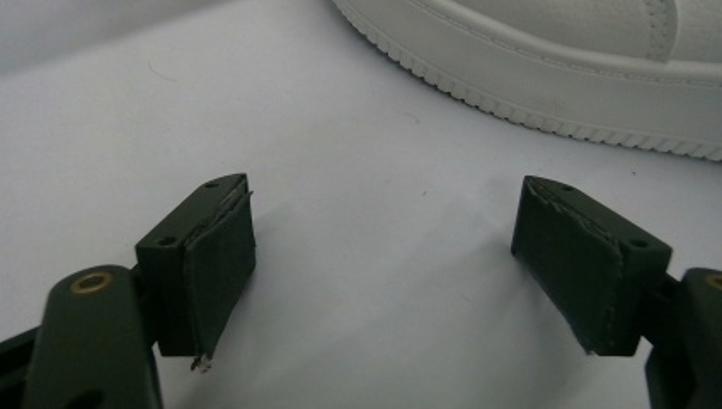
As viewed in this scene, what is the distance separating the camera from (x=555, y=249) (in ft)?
0.26

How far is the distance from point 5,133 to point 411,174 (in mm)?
135

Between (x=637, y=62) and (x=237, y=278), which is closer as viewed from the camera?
(x=237, y=278)

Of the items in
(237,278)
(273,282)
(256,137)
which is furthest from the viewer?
(256,137)

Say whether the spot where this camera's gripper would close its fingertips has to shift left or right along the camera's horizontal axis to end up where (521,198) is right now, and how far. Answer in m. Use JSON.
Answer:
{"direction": "right", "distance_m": 0.029}

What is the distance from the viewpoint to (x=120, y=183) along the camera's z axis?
0.12 metres

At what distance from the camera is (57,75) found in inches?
5.31

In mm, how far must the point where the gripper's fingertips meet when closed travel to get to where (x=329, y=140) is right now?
34

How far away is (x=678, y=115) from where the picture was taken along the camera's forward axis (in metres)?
0.11

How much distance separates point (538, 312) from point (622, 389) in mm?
25

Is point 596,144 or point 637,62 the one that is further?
point 596,144

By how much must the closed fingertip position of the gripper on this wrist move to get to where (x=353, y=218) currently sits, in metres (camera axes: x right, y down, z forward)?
(-0.012, 0.002, 0.000)

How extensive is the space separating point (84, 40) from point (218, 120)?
2.81 inches

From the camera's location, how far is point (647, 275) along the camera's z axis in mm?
62

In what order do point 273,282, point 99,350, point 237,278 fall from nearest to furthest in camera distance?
point 99,350, point 237,278, point 273,282

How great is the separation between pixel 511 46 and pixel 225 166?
3.81 inches

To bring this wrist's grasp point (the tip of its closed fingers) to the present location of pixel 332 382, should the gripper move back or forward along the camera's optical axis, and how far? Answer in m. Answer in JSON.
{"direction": "back", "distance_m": 0.021}

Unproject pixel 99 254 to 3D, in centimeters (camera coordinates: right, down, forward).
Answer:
(-7.4, 1.4, 10.4)

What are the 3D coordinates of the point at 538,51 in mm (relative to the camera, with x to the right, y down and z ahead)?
(54, -46, 111)

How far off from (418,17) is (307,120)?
50 mm

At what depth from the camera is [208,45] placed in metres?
0.14

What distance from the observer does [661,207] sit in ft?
0.38

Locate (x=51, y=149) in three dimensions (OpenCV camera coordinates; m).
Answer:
(-0.101, -0.018, 0.120)

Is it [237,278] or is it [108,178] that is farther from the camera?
[108,178]

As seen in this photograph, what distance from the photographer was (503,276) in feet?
0.34

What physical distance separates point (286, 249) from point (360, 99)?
0.06 meters

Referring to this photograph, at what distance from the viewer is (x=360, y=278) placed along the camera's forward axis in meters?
0.10
